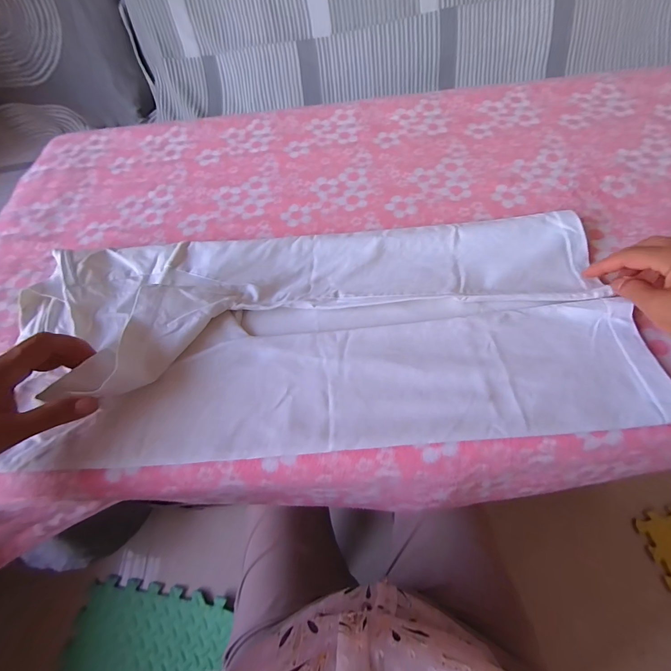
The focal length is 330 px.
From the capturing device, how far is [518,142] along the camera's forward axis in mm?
506

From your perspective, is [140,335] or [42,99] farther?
[42,99]

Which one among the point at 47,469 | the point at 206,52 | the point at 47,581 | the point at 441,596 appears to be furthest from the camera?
the point at 206,52

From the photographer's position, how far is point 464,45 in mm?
1032

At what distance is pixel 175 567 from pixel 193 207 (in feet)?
2.944

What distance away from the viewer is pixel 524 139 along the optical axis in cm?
50.7

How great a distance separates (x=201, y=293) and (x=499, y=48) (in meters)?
1.287

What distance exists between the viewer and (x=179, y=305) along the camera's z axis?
1.157 ft

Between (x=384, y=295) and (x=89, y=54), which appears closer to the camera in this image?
(x=384, y=295)

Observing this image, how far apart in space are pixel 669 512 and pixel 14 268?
1460mm

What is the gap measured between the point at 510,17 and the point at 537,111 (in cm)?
78.9

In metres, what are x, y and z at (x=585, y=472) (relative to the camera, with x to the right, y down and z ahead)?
(0.272, 0.148, 0.350)

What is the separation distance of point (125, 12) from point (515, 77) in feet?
4.459

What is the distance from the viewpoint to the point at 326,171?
1.667 ft

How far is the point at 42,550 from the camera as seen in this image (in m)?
0.711

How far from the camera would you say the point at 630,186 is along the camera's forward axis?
1.434 ft

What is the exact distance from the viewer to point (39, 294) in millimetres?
399

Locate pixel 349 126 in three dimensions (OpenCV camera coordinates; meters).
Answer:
(0.025, -0.352, 0.559)

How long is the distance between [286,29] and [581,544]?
1750mm

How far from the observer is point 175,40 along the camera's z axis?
1171 mm

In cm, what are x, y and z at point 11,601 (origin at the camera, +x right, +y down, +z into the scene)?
(-86.0, 70.7, 88.5)

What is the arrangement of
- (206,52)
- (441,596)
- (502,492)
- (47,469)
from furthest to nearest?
(206,52) > (441,596) > (502,492) > (47,469)
